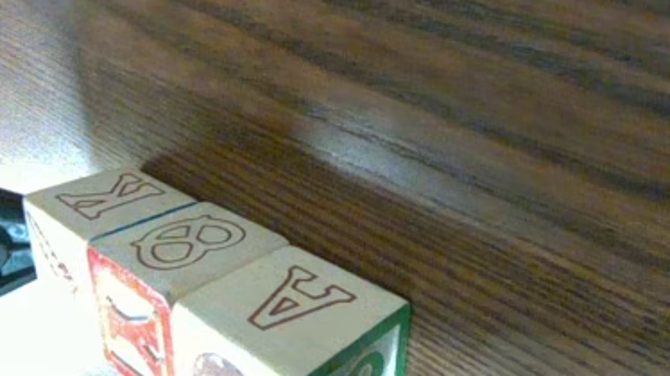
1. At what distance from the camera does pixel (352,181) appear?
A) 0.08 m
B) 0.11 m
B
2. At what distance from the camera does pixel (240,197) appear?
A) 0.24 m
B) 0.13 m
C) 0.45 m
B
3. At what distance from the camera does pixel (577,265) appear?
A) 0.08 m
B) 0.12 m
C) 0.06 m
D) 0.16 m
A
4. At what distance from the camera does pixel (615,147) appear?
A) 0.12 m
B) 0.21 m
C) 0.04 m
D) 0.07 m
D
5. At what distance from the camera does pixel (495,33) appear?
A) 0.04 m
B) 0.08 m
B
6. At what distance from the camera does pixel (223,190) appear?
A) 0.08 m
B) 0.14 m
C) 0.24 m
B
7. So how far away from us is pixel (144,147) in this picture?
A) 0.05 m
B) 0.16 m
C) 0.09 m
B
